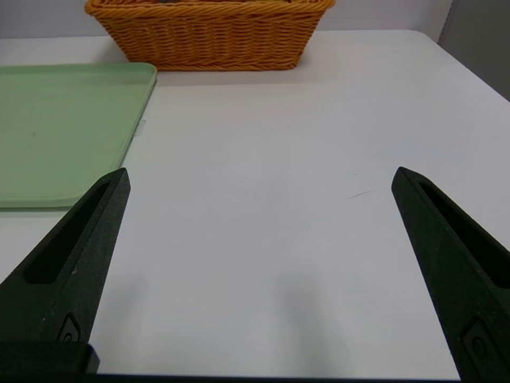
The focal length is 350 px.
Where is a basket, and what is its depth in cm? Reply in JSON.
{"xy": [183, 35], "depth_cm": 41.6}
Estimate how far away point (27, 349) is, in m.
0.057
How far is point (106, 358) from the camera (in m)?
0.182
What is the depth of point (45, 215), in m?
0.264
